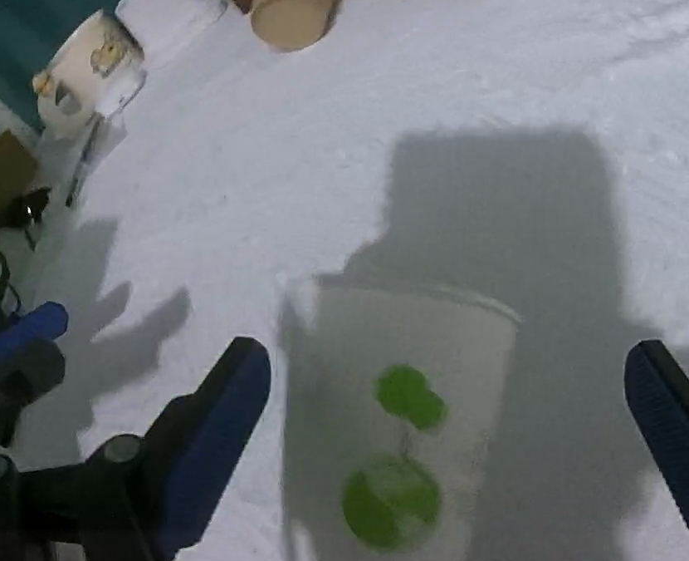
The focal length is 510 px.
[request] How far off is the spot at <599, 212> from whoever took this picture (inches)? Format: JSON
[reply] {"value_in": 6.8}
[request] Which one's further back, the spot at <185, 529> or the spot at <41, 281>? Format: JSON
[reply] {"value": "spot at <41, 281>"}
[request] How far away does the spot at <465, 125> sit from the point where this was shot (inches)? Format: JSON
[reply] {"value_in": 9.0}
[request] Identify whichever of the spot at <564, 51> and the spot at <138, 216> lies farther from the camera. Format: JSON
[reply] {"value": "spot at <138, 216>"}
[request] What is the true 3D distance from the spot at <185, 529> to the spot at <564, 51> (inches)? Format: JSON
[reply] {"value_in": 9.7}
